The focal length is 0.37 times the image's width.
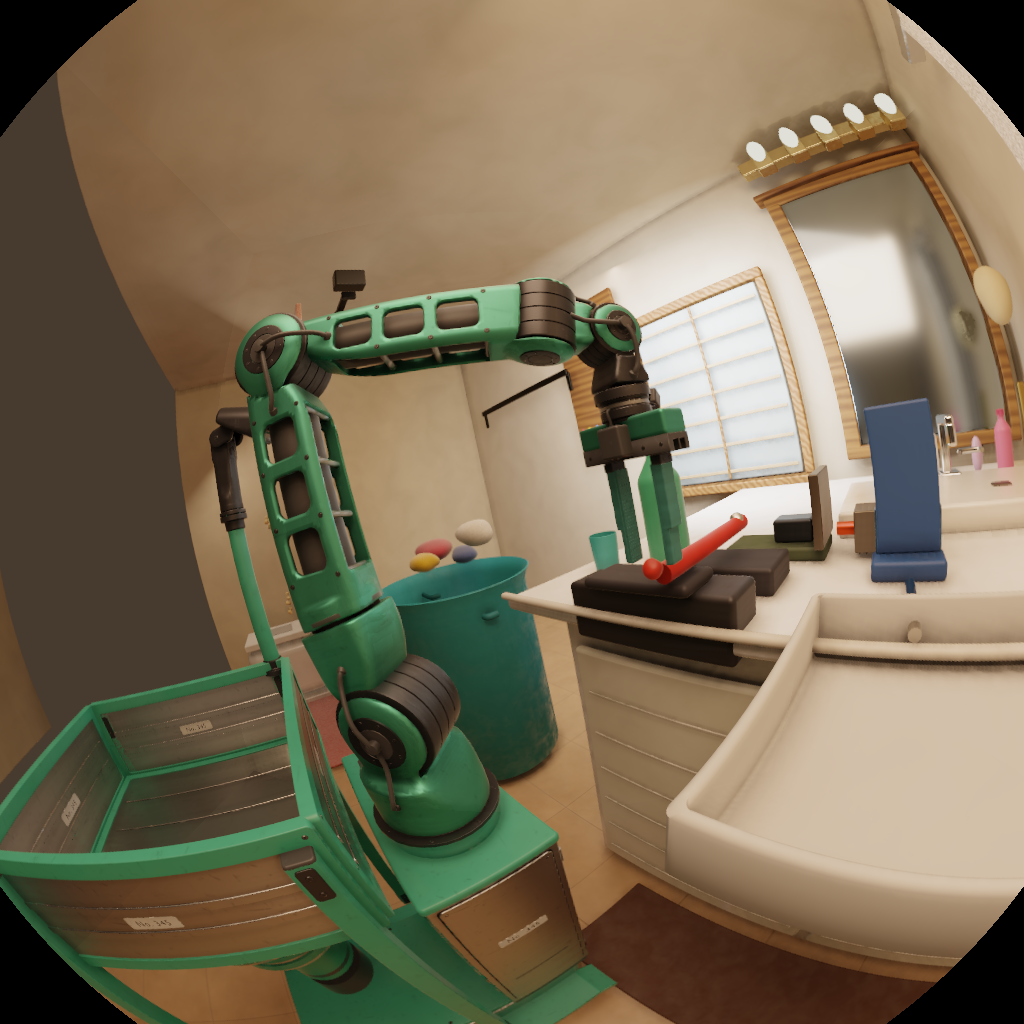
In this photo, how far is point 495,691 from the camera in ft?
4.258

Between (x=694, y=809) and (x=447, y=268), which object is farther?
(x=447, y=268)

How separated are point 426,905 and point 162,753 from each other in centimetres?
56.1

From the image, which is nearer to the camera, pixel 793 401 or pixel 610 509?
pixel 793 401

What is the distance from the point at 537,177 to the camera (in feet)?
4.487

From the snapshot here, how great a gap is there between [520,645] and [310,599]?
112.2 centimetres

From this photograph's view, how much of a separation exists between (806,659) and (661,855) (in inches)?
31.34

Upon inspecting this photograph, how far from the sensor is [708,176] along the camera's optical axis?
132.1 cm

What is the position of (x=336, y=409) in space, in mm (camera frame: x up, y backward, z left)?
(946, -3189, 1619)

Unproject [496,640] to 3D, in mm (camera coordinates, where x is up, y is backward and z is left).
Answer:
(-457, -1307, 55)

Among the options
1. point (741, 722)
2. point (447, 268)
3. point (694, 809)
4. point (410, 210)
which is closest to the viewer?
point (694, 809)

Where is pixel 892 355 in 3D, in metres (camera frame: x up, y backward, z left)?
(0.678, -0.962, -1.648)

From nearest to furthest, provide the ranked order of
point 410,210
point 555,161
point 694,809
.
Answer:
point 694,809, point 555,161, point 410,210

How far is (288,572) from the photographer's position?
1.173 feet

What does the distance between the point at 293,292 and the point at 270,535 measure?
197.4 cm

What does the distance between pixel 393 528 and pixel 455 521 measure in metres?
0.656

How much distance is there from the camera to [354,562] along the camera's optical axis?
1.330 feet

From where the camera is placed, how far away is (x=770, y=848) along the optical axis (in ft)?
0.342

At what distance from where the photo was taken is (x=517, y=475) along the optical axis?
3.561 meters

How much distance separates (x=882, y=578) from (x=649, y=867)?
95.4 centimetres

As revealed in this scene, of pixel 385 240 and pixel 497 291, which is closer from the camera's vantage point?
pixel 497 291

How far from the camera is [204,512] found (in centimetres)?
247.4

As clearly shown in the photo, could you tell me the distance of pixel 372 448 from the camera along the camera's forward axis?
133.01 inches
